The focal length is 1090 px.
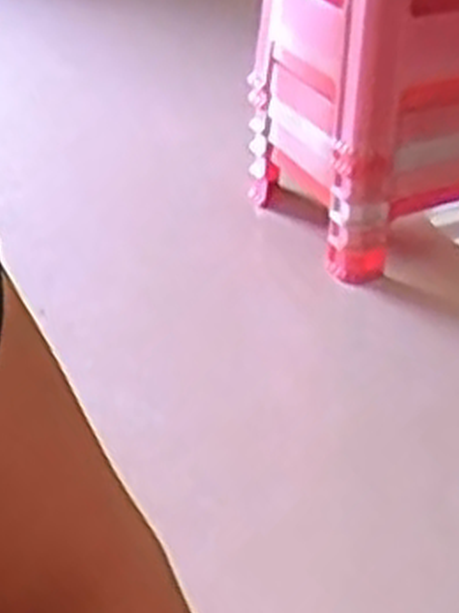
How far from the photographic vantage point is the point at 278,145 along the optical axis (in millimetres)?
1948

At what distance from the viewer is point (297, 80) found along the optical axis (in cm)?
181.8

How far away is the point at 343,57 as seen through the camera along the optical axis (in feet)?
5.458

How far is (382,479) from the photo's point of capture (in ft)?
5.445

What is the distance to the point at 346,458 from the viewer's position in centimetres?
176.1

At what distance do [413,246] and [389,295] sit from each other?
33.4 centimetres

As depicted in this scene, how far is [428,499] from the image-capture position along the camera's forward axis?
1549mm

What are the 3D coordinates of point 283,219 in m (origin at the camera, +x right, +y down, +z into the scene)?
(0.105, -0.168, 2.135)

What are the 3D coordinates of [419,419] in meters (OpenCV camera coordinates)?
(0.287, 0.171, 1.630)

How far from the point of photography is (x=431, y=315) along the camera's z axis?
69.13 inches

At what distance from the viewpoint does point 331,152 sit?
5.809ft

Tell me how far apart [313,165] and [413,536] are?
2.141ft

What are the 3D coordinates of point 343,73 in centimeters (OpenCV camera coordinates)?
(17.3, -35.2, 167.6)

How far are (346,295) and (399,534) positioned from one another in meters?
0.476

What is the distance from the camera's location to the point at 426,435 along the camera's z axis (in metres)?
1.601

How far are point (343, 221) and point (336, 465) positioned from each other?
40.2cm

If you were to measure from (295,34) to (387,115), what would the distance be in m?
0.242
